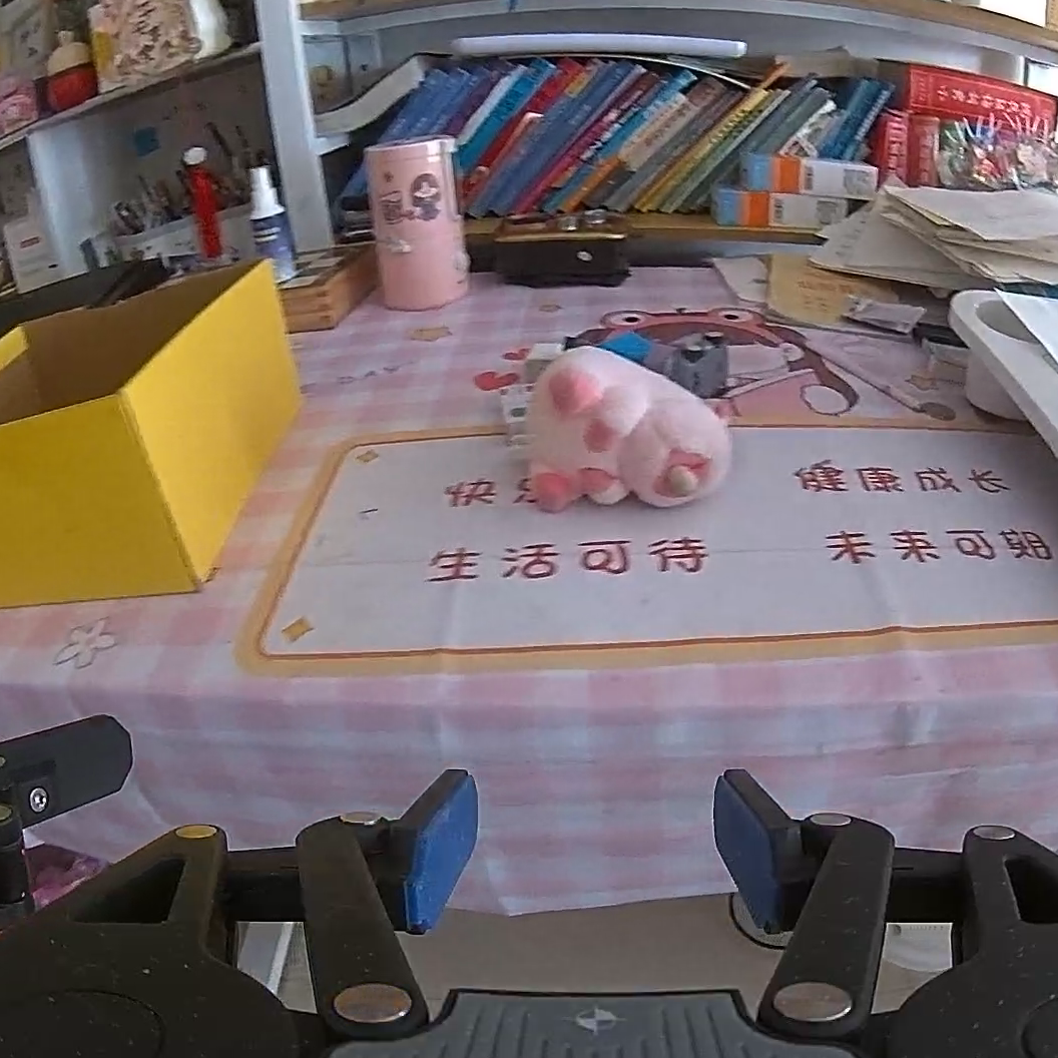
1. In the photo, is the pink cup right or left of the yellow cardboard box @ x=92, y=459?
right
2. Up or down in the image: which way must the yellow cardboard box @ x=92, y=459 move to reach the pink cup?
up
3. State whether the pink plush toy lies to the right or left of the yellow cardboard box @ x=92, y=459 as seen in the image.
right
